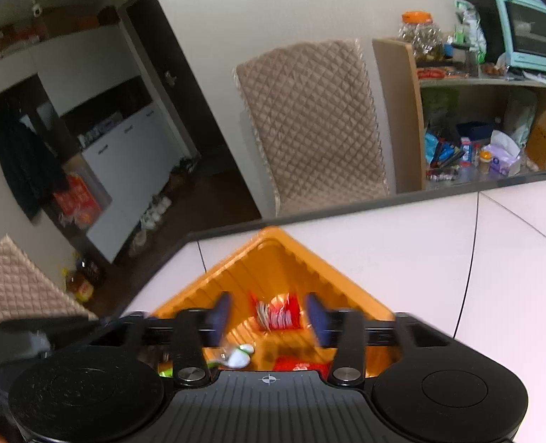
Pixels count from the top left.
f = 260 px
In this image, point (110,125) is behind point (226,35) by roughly 1.11 metres.
